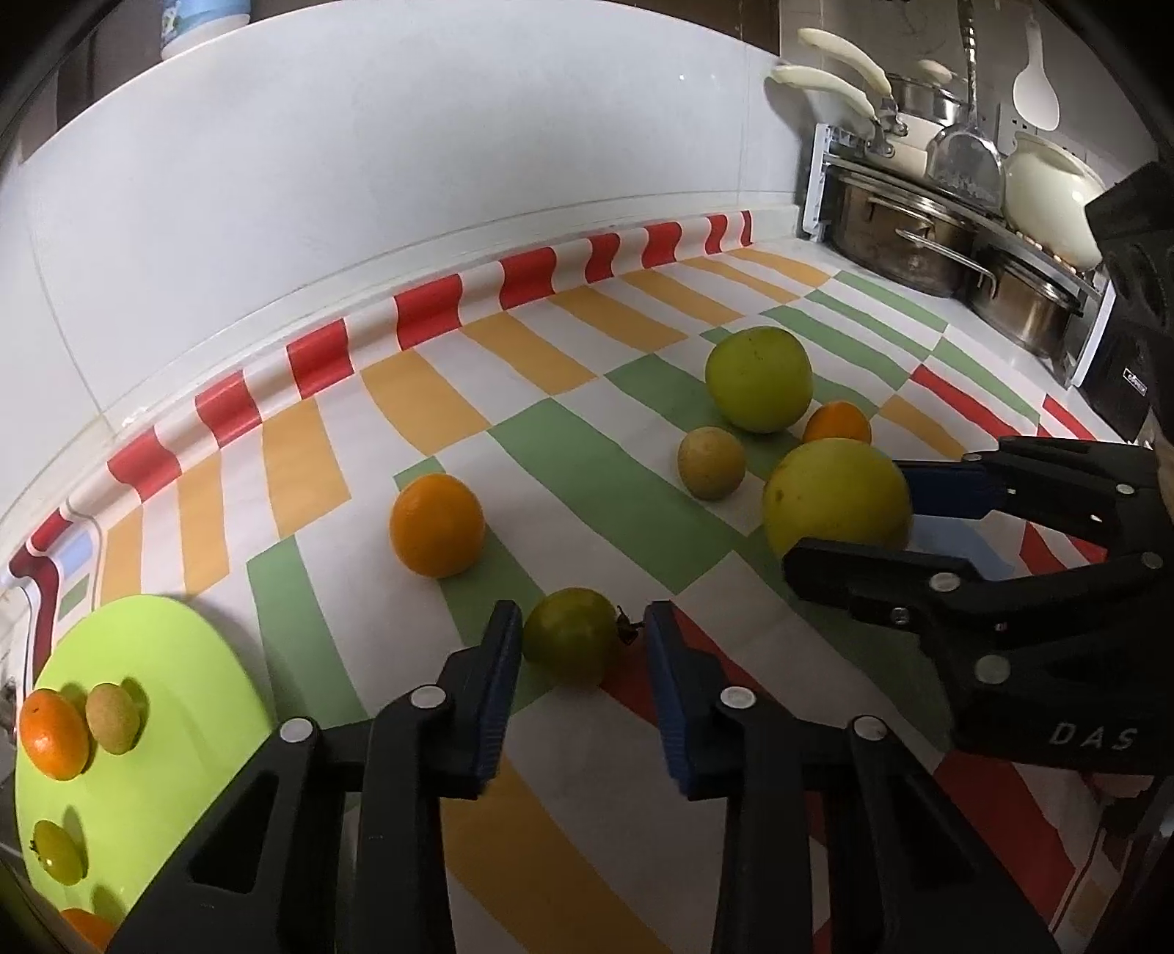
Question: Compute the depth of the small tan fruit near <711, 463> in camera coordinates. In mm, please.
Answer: 160 millimetres

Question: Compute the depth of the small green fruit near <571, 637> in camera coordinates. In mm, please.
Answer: 114 millimetres

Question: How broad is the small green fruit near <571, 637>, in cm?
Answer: 2.7 centimetres

